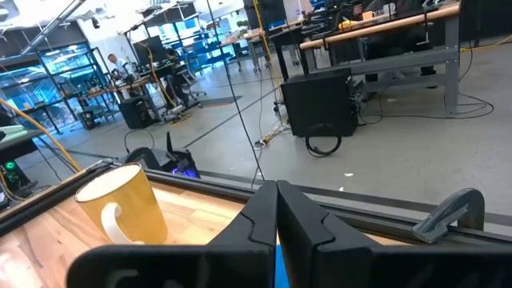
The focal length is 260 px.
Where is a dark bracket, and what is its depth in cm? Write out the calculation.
Pixel: (461, 209)
Opposite edges: (418, 223), (484, 206)
Size in the image = √((484 - 418)² + (223 - 206)²) = 68 px
True size ≈ 7.1 cm
Depth = focal length × true size / size in the image = 260 × 7.1 / 68 = 27.1 cm
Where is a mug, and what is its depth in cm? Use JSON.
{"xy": [116, 199], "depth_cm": 34.3}
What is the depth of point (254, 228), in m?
0.065
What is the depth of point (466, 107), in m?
2.306
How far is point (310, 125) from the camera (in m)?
2.485
